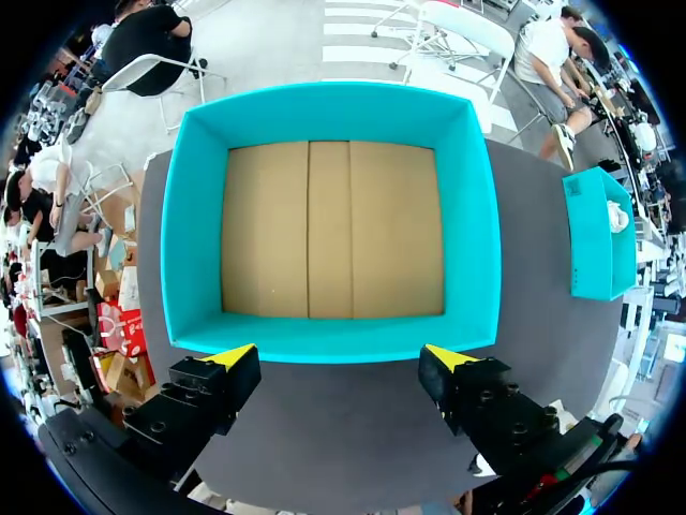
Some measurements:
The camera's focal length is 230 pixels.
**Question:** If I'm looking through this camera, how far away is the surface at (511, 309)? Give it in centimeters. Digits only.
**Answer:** 34.2

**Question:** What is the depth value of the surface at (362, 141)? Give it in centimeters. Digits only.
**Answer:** 33.0

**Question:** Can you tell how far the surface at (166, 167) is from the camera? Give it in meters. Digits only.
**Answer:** 0.338

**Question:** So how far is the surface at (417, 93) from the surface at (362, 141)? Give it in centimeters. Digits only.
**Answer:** 13.9

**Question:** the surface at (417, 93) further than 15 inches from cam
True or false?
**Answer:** false

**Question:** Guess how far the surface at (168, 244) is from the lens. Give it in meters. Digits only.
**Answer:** 0.205

